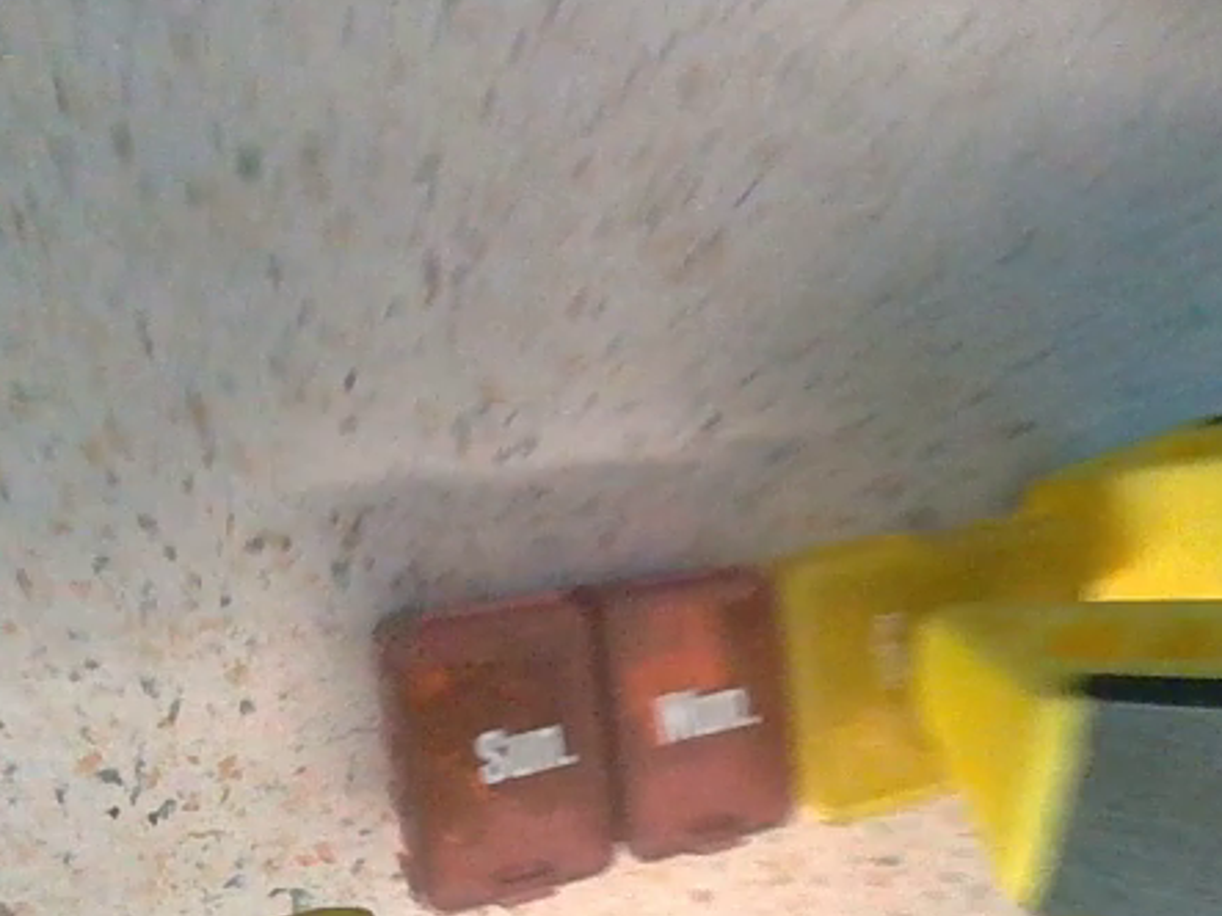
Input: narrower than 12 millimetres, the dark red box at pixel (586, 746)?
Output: no
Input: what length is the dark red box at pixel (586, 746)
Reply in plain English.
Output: The longest side of the dark red box at pixel (586, 746) is approximately 40 millimetres.
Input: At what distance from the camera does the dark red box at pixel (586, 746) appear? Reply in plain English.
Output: The distance from the camera to the dark red box at pixel (586, 746) is 145 millimetres.
